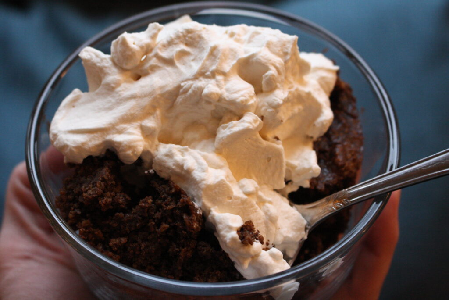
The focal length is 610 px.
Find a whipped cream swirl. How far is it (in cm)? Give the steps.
Location: (209, 124)
Edges: (81, 56), (315, 175)
Size in pixels = sqrt((315 - 81)^2 + (175 - 56)^2) = 263 px
Actual size: about 8.2 cm
Distance from the camera = focal length * actual size / size in pixels = 610 * 8.2 / 263 = 19.0 cm
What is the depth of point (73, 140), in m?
0.18
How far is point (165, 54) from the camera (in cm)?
19.5
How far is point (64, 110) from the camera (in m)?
0.20
